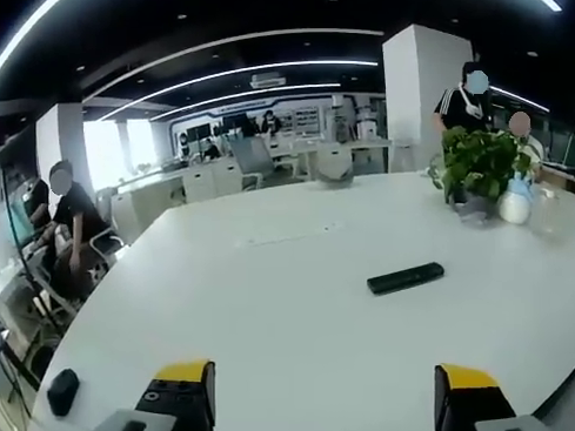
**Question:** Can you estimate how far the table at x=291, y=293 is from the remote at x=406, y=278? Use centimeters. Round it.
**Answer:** 21 centimetres or so.

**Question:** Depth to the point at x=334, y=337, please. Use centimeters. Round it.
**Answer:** It's 31 centimetres away.

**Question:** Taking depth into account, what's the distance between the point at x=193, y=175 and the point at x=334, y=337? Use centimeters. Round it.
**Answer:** Close to 279 centimetres.

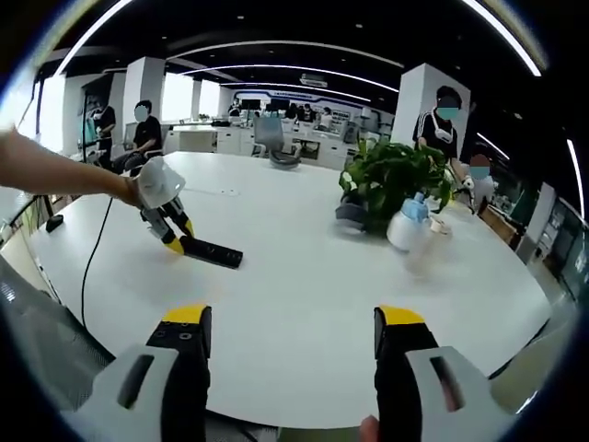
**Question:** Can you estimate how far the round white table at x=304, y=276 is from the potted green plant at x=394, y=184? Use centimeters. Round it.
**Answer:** 37 centimetres or so.

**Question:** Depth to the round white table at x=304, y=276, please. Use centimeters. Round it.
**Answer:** It's 40 centimetres away.

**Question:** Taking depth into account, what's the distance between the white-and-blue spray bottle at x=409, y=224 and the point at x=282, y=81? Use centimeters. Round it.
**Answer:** Close to 640 centimetres.

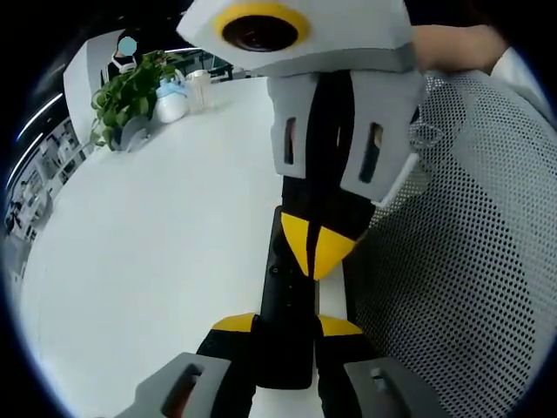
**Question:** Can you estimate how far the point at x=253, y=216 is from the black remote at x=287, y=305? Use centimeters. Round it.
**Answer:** 10 centimetres or so.

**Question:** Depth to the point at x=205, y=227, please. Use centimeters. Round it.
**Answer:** It's 18 centimetres away.

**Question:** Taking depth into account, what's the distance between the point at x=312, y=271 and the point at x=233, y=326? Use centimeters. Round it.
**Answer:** Close to 7 centimetres.

